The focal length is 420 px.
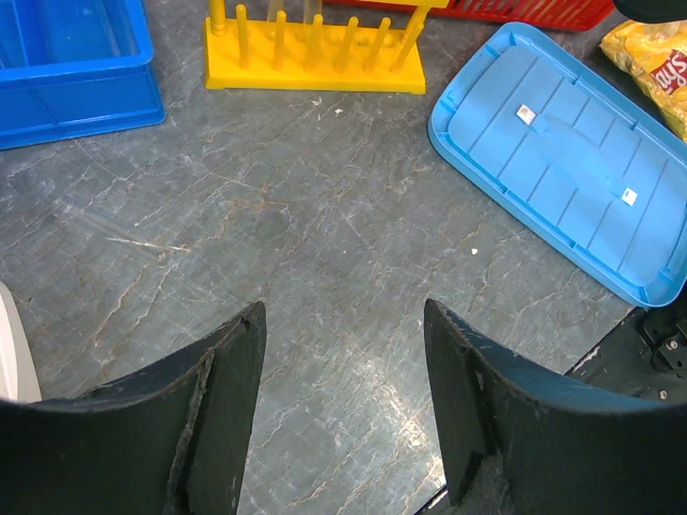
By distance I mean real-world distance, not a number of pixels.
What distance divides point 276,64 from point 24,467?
43.4 centimetres

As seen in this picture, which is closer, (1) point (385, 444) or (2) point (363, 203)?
(1) point (385, 444)

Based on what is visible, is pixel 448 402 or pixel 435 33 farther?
pixel 435 33

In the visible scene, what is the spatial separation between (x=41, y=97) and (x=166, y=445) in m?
0.355

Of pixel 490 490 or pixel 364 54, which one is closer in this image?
pixel 490 490

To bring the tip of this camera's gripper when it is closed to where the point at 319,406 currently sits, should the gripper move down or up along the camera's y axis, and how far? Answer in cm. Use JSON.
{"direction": "down", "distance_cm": 10.4}

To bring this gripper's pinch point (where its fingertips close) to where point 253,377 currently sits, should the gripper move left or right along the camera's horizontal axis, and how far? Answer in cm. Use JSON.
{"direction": "left", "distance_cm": 2.7}

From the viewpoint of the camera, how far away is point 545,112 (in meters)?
0.499

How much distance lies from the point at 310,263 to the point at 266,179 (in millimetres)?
92

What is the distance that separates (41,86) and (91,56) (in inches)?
4.35

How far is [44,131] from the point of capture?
0.350 metres

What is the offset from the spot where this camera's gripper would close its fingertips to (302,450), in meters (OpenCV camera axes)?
(-0.037, 0.136, 0.190)

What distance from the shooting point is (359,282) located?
393mm

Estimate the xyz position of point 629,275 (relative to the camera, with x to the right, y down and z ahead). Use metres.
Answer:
(0.307, 0.018, 0.457)

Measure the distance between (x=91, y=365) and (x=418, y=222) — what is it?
1.022 ft

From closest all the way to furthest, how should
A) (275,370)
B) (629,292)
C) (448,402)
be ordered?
(448,402)
(275,370)
(629,292)

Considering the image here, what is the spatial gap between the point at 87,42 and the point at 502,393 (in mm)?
482

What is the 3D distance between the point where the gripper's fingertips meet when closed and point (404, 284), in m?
0.259

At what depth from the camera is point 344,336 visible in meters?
0.375

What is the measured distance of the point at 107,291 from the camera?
341 mm

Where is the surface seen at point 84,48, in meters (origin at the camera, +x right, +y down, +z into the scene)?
(-0.251, -0.198, 0.393)

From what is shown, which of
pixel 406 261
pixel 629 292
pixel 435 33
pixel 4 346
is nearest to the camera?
pixel 4 346

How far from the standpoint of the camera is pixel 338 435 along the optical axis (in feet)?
1.147

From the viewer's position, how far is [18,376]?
281mm

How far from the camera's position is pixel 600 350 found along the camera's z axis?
1.412 ft

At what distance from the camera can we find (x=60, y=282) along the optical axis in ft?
1.099

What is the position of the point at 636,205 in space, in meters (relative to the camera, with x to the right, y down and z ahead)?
(0.335, -0.063, 0.488)
